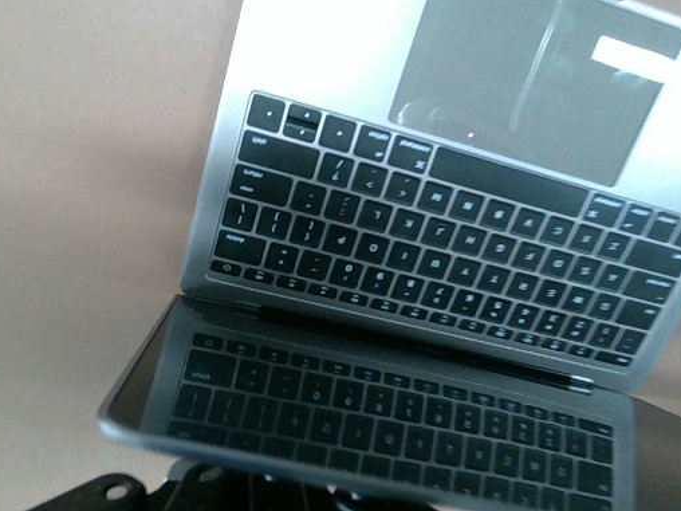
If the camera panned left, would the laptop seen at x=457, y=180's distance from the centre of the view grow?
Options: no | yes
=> yes
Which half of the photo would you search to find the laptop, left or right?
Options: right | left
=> right
